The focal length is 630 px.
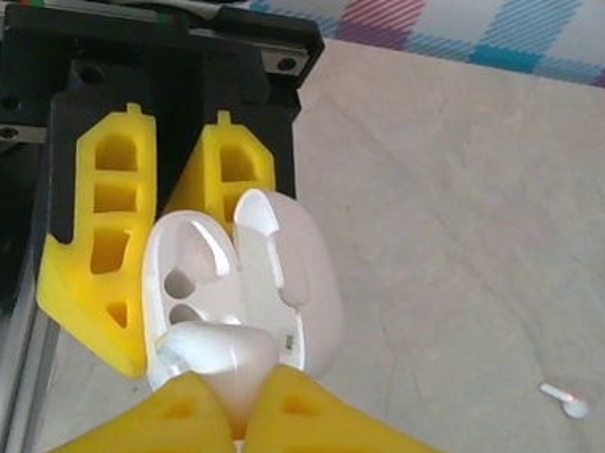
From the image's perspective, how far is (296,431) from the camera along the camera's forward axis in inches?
2.99

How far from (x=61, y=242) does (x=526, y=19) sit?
73.0cm

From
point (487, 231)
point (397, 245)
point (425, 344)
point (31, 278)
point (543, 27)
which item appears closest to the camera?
point (31, 278)

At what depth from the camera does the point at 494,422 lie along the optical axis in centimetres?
45.8

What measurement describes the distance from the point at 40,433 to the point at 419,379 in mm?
255

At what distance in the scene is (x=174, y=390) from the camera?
85mm

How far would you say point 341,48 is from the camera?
0.667 m

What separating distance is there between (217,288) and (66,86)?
73 millimetres

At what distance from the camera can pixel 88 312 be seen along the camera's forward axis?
0.138m

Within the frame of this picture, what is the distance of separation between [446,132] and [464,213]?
0.101 meters

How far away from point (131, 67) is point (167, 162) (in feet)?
0.112

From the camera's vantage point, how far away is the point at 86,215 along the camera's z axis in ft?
0.462

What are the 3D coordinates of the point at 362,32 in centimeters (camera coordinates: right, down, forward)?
(7.0, -23.1, 74.2)

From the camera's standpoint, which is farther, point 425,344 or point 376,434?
point 425,344

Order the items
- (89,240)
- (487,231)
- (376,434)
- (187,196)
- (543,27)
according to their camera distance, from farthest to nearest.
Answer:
(543,27) → (487,231) → (187,196) → (89,240) → (376,434)

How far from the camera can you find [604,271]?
22.66 inches

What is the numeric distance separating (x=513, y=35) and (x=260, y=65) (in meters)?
0.674

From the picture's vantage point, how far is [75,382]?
38.6 cm

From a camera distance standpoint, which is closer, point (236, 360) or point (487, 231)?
point (236, 360)

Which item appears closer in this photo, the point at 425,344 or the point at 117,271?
the point at 117,271

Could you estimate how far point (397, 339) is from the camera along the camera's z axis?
0.475 metres

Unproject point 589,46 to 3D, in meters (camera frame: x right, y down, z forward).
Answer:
(0.348, -0.221, 0.789)

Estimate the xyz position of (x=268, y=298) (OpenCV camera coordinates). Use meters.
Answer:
(-0.008, 0.015, 0.138)
